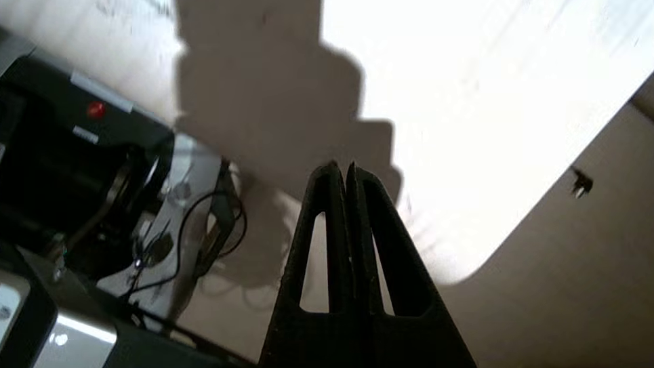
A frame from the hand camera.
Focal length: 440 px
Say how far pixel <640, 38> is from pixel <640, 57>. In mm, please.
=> 9 millimetres.
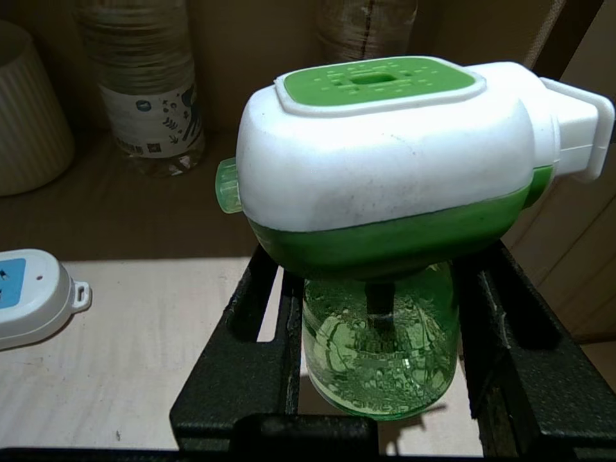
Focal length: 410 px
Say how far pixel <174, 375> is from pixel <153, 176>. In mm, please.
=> 169 millimetres.
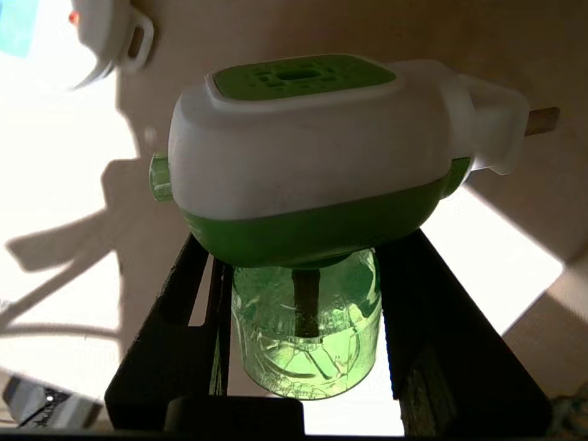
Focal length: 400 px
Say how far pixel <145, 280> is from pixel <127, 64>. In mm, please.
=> 85 millimetres.
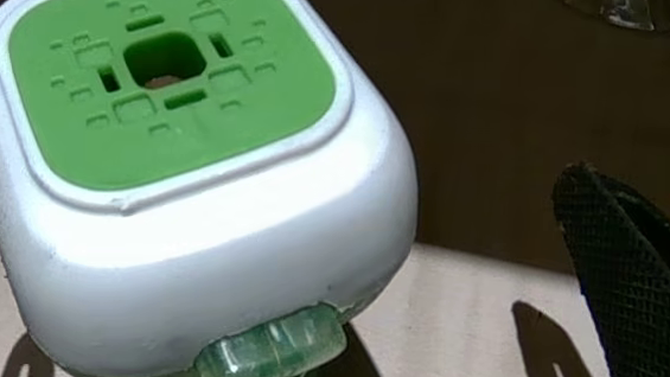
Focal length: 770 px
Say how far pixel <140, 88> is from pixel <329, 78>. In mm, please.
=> 21 millimetres.
